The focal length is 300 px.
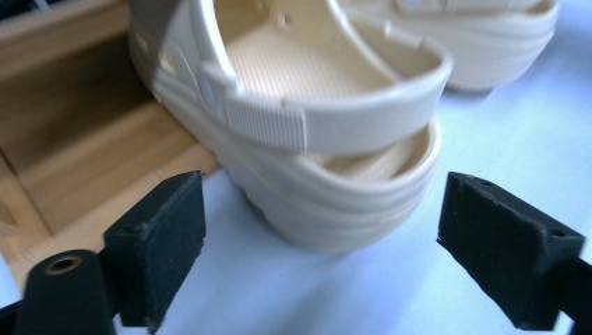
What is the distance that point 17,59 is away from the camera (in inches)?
9.00

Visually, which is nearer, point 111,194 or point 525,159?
point 111,194

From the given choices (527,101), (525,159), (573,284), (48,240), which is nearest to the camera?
(573,284)

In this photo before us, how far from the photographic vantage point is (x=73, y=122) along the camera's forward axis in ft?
0.650

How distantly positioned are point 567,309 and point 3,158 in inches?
10.23

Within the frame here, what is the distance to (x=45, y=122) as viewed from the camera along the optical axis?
19.7cm

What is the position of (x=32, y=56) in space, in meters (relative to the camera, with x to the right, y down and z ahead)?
(-0.203, -0.086, 0.232)

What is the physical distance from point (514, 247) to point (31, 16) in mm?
368

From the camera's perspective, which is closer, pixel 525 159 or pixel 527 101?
pixel 525 159

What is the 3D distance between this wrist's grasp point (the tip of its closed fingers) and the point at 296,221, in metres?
0.043

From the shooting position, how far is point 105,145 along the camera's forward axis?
0.189m

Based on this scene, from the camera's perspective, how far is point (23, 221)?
6.15 inches

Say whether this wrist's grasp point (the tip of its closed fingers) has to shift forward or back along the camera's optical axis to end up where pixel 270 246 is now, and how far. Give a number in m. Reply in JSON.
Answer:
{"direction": "forward", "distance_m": 0.054}

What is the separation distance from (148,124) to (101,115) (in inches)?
1.34

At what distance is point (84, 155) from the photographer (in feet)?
0.604

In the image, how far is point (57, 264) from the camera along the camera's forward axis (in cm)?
6.2

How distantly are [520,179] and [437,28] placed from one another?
11.6 centimetres

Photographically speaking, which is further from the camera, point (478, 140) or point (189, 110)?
point (478, 140)

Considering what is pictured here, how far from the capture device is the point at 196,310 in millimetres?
148

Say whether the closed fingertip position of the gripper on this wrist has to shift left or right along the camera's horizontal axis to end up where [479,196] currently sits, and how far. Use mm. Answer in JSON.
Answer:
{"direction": "right", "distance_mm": 40}

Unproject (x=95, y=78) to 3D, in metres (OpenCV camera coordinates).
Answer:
(-0.148, -0.066, 0.223)

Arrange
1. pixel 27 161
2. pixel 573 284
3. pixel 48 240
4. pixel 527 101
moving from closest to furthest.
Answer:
pixel 573 284
pixel 48 240
pixel 27 161
pixel 527 101

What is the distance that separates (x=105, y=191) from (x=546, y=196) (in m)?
0.274

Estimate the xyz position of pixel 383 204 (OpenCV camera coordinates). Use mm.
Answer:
(37, 16, 130)

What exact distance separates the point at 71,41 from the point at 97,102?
0.267ft

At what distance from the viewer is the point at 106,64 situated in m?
0.232

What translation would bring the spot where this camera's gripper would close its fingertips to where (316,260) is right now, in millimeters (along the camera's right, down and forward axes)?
(1, 43, 51)
